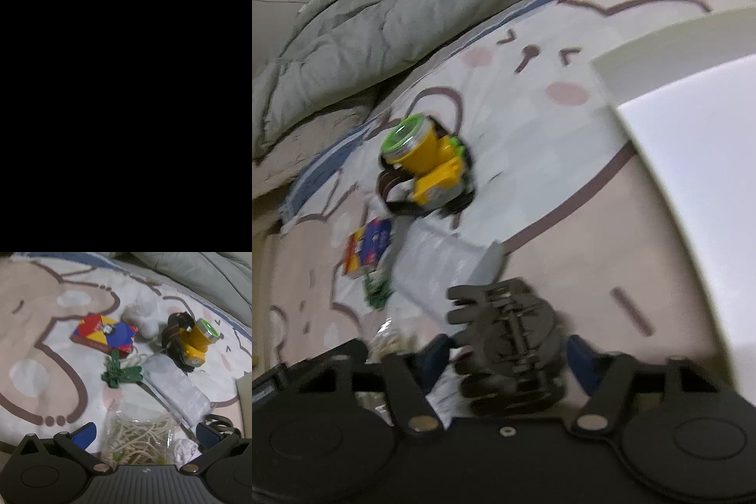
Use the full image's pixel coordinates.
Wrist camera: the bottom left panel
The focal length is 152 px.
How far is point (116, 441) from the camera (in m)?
0.16
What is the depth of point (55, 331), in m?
0.19
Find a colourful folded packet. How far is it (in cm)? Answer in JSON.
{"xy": [104, 332], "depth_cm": 21.0}
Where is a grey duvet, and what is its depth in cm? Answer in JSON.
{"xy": [217, 273], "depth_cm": 41.6}
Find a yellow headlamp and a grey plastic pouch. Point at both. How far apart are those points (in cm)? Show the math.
Yellow headlamp: at (195, 341), depth ≈ 24.2 cm
Grey plastic pouch: at (175, 385), depth ≈ 22.3 cm
Gap in the image plane ≈ 8.6 cm
Depth gap = 24.2 − 22.3 = 1.9 cm
Distance = √(gap in the image plane² + depth gap²) = √(8.6² + 1.9²) = 8.8 cm
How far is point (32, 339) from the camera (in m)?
0.16
